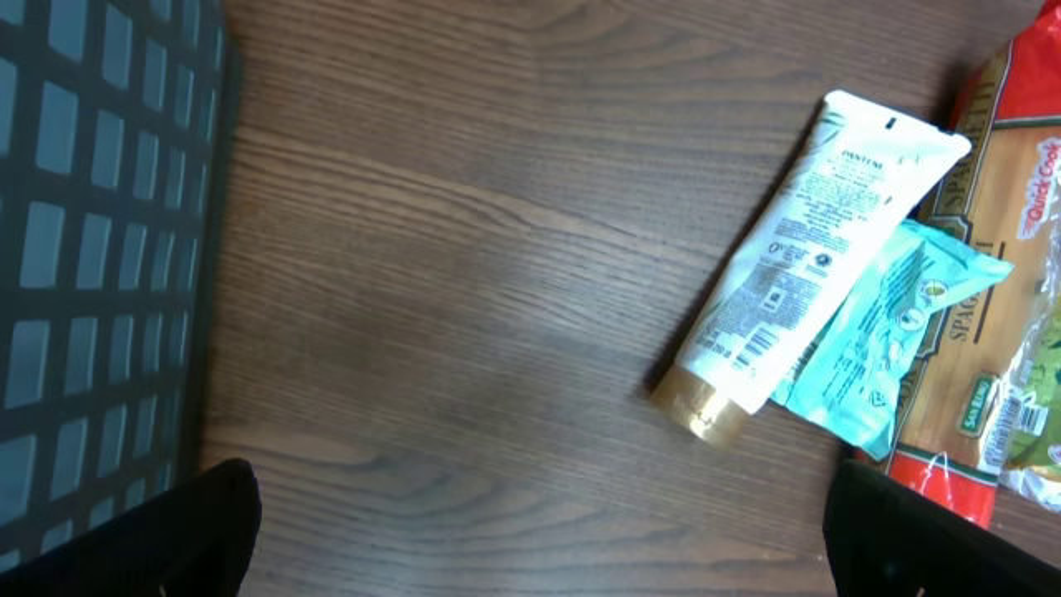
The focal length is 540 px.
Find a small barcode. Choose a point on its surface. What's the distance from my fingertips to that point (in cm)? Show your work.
Where the fingertips would meet: at (527, 491), depth ≈ 9.5 cm
Small barcode: at (1012, 407), depth ≈ 26.3 cm
Ahead = object depth − fingertip depth = 26.3 − 9.5 = 16.8 cm
Right of the fingertips ≈ 23.7 cm
Down from the fingertips ≈ 1.9 cm
Total distance = √(ahead² + right² + down²) = √(16.8² + 23.7² + 1.9²) = 29.1 cm
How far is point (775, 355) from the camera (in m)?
0.269
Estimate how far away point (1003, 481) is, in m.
0.287
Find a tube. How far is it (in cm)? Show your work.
Location: (874, 158)
Opposite edges: (665, 411), (903, 115)
Apparent size = √((903 − 665)² + (411 − 115)²) = 380 px
True size ≈ 20.8 cm
Depth = focal length × true size ÷ apparent size = 540 × 20.8 ÷ 380 = 29.6 cm
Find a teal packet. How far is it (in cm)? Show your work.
Location: (925, 272)
Opposite edges: (827, 428), (953, 239)
Apparent size = √((953 − 827)² + (428 − 239)²) = 227 px
True size ≈ 11.7 cm
Depth = focal length × true size ÷ apparent size = 540 × 11.7 ÷ 227 = 27.8 cm
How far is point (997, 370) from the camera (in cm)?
26.7
